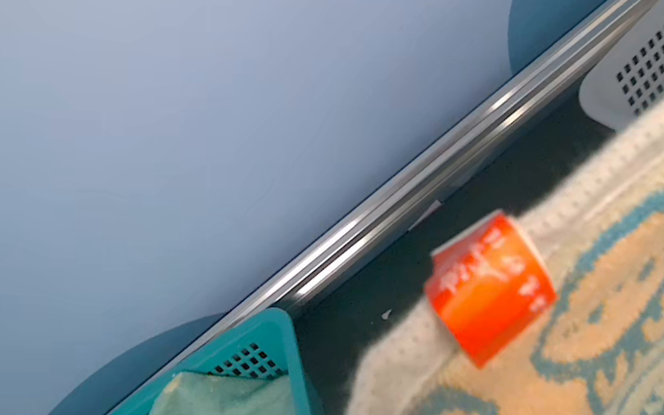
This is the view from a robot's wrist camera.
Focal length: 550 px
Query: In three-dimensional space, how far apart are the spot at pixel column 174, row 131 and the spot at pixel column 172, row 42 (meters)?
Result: Best guess: 0.07 m.
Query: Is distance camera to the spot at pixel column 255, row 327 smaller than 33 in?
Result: Yes.
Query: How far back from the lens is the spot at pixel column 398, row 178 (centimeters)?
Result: Looks like 55 cm.
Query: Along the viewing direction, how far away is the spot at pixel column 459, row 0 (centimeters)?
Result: I'd say 49 cm.
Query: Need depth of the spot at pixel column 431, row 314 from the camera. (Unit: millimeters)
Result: It's about 78 mm away.
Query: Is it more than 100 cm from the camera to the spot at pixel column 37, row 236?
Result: No.
